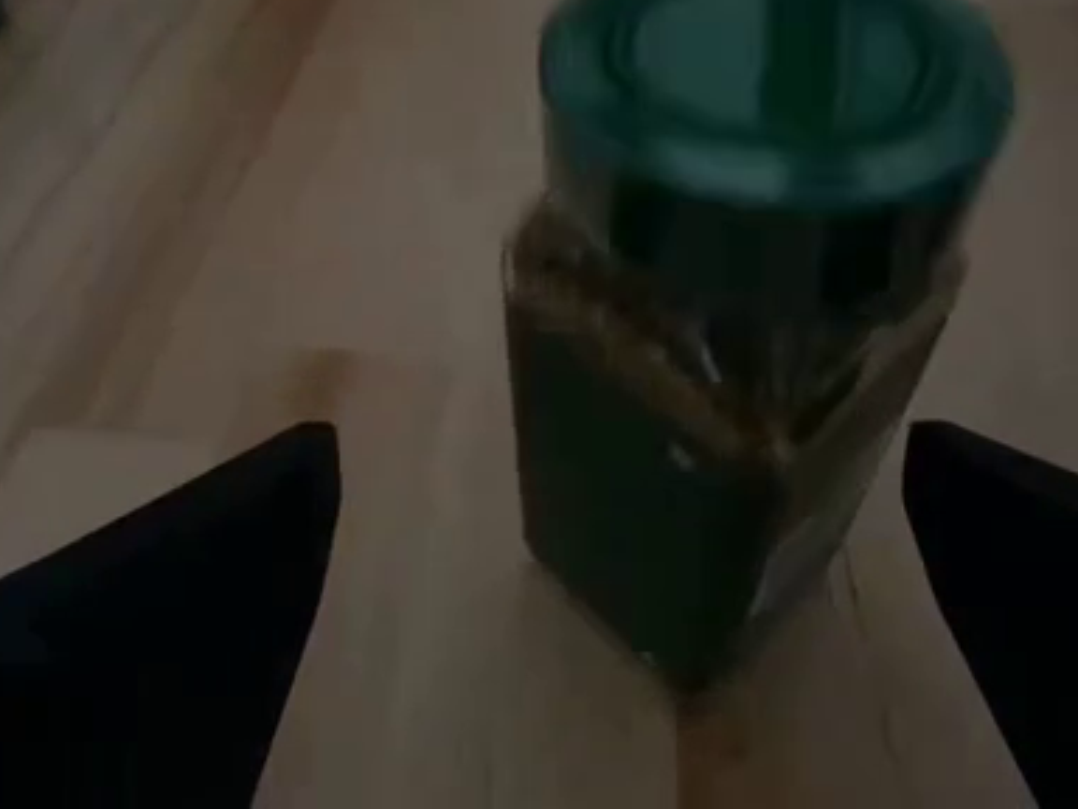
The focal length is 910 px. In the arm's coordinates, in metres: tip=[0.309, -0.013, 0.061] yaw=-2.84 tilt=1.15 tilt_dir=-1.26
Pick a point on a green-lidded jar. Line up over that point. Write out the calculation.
Green-lidded jar: at (748, 332)
Spot straight below the gripper: (631, 470)
Offset right in the picture ≈ 0.008 m
Offset up in the picture ≈ -0.007 m (as if seen from straight overhead; perspective puts the point's pixel above the landing spot)
Picture right, in the arm's axes = (cos(yaw), sin(yaw)) = (cos(-2.84), sin(-2.84)) = (-0.955, -0.297)
Picture up, in the arm's axes = (-sin(yaw), cos(yaw)) = (0.297, -0.955)
Move = offset right × picture right + offset up × picture up = 0.008 × (-0.955, -0.297) + (-0.007) × (0.297, -0.955) = (-0.010, 0.004) m
Goal = tip + move = (0.309, -0.013) + (-0.010, 0.004) = (0.299, -0.009) m
Distance to move = √((-0.010)² + 0.004²) = 0.011 m
Lined up before the move (within 0.02 m)? 0.011 < 0.02, so yes
